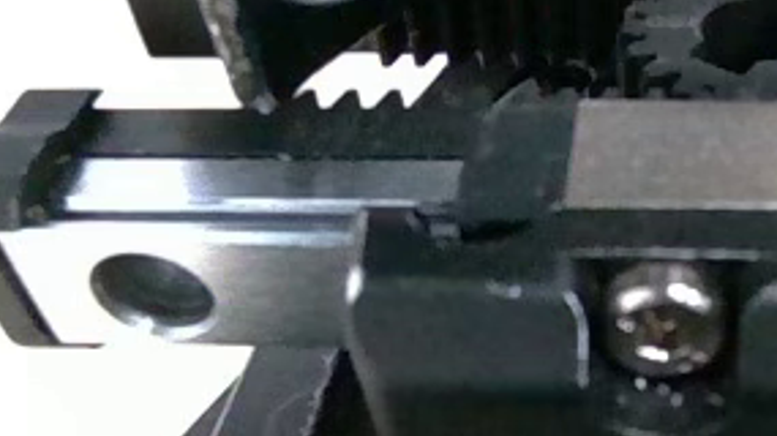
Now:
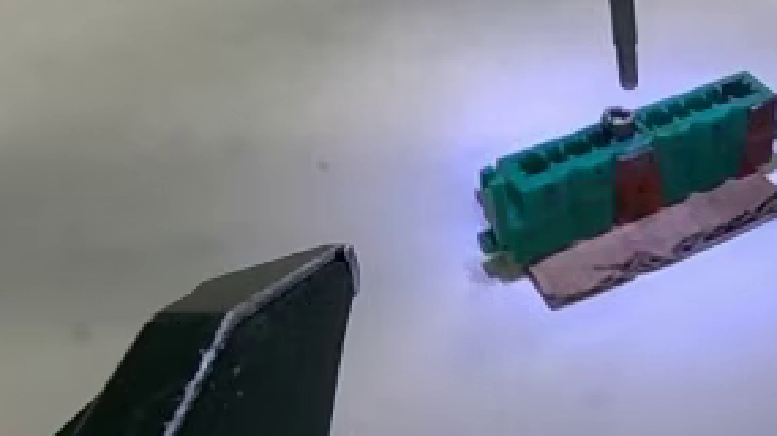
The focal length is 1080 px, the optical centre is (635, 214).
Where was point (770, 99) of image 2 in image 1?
out of view
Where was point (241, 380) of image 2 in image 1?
on the gripper
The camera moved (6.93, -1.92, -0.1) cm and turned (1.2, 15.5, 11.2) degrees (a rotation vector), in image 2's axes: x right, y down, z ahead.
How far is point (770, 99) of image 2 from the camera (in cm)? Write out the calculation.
Match in image 1: out of view, so can't triangulate
Estimated depth: about 16.5 cm
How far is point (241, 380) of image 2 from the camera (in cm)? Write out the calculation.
Match in image 1: it moves with the camera, so can't triangulate
Estimated depth: about 7.6 cm
